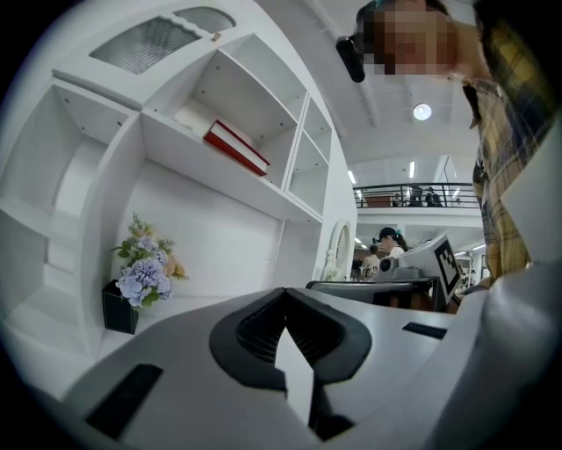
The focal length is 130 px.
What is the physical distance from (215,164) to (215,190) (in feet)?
0.678

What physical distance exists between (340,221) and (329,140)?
905 mm

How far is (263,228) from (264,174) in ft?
1.205

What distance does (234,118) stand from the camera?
0.453 metres

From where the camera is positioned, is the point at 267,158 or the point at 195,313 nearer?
the point at 195,313

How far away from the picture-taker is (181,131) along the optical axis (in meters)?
0.186

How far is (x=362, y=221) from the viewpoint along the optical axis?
371.3 centimetres

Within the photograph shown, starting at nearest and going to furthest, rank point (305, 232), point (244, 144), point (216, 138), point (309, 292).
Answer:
point (309, 292)
point (216, 138)
point (244, 144)
point (305, 232)

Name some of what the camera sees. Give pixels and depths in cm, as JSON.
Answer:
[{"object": "red book", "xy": [236, 147], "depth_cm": 25.7}, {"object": "white shelf", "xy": [262, 189], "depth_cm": 38.8}]

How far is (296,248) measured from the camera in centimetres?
67.7

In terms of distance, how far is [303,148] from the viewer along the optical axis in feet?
1.881

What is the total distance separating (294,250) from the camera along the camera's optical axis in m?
0.680

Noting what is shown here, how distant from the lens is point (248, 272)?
1.946 feet

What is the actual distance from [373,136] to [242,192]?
5011 mm

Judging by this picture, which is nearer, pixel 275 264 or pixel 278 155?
pixel 278 155

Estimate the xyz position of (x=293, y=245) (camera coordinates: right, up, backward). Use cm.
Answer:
(5.9, -11.4, -68.8)

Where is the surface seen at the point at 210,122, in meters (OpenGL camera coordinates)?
(-0.291, 0.410, -0.417)

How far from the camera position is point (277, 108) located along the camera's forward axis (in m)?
0.392
